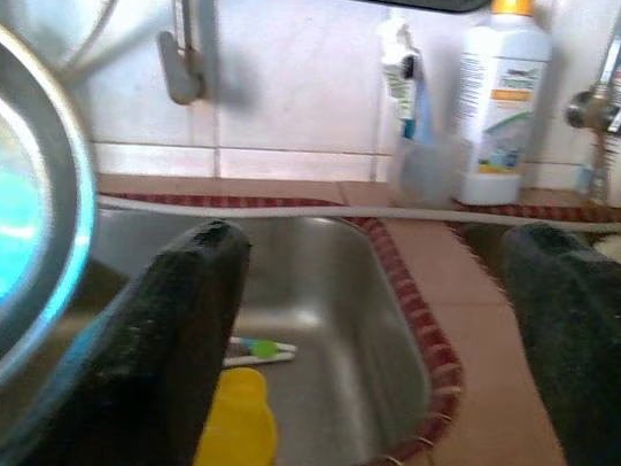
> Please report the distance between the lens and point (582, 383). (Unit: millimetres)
roughly 69 millimetres
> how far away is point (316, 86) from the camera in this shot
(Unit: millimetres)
roughly 528 millimetres
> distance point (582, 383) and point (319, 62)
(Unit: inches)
roughly 19.7 inches
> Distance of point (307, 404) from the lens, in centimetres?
roughly 43.5 centimetres
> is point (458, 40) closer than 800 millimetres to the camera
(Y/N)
Y
